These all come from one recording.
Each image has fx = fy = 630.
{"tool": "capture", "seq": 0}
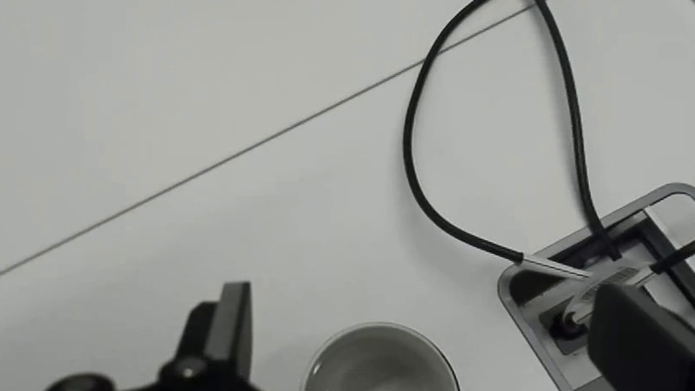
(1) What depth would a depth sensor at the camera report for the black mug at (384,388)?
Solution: 40.4 cm
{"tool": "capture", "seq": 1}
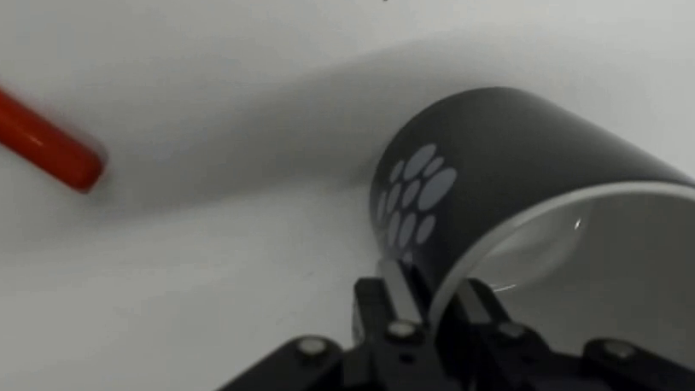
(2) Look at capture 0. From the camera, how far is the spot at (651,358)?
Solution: 13.9 cm
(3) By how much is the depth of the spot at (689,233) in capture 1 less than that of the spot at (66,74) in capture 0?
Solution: 34.7 cm
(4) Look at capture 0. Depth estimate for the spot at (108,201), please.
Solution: 47.1 cm
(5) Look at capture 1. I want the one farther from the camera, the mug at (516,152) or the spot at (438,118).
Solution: the spot at (438,118)
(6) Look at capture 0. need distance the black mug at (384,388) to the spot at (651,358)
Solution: 28.3 cm
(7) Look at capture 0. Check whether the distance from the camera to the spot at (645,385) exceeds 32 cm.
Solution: no
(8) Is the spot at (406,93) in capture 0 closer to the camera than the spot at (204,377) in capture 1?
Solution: no
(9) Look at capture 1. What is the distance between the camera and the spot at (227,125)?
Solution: 22.0 cm
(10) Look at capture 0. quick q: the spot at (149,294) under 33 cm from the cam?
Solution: no
